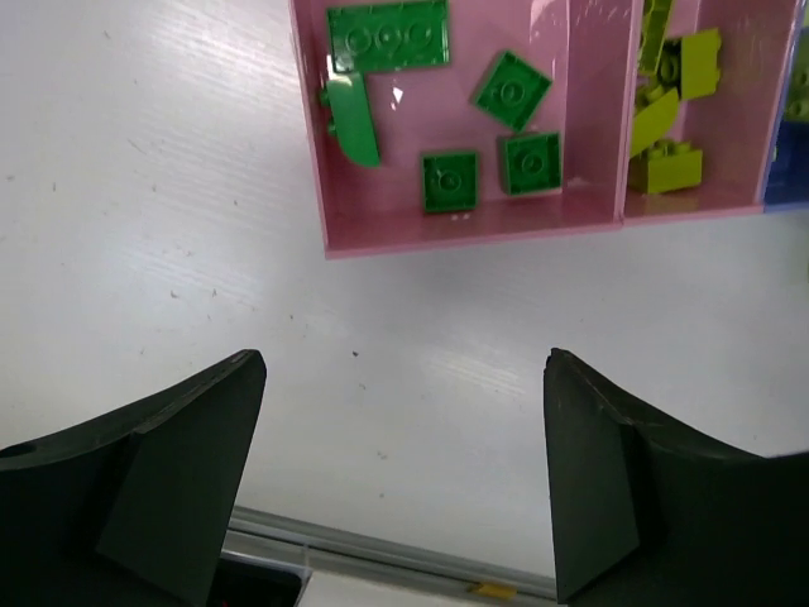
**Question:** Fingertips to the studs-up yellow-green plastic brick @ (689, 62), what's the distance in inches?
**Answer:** Around 9.4 inches.

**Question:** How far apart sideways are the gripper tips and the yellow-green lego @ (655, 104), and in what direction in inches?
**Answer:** Right 5.5 inches.

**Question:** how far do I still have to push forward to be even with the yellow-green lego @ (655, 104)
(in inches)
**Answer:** Around 6.7 inches.

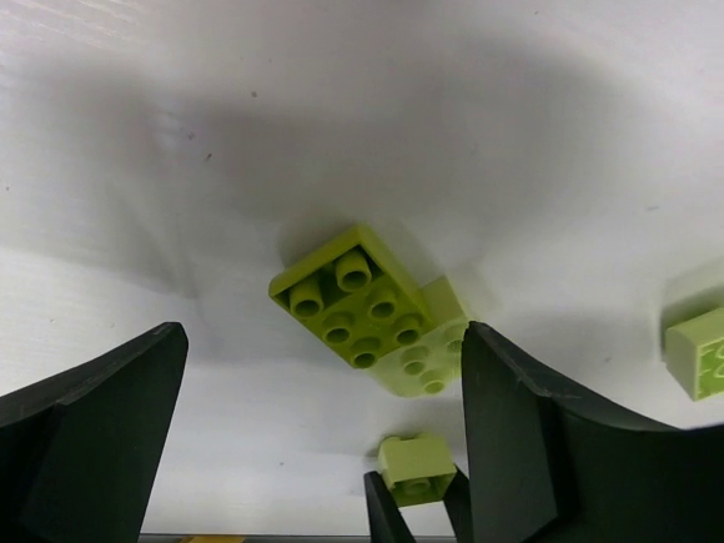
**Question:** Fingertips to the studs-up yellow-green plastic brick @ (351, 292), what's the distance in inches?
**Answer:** Around 0.8 inches.

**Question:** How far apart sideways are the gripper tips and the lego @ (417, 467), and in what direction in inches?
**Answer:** Right 1.9 inches.

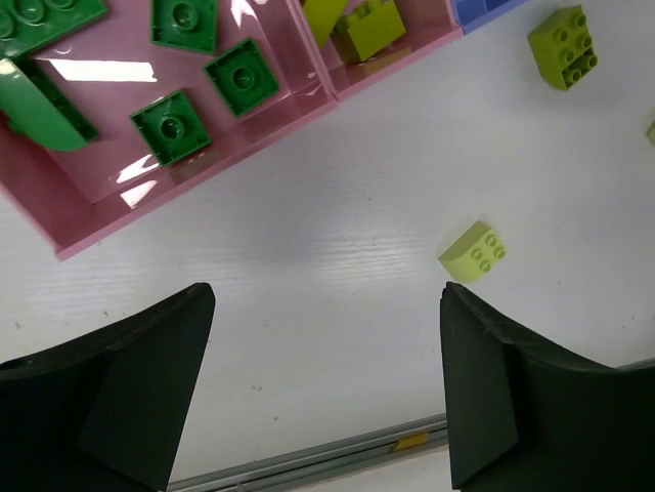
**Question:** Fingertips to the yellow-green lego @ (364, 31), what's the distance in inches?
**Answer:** Around 6.3 inches.

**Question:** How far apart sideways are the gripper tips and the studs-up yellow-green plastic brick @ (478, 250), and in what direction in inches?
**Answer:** Right 5.0 inches.

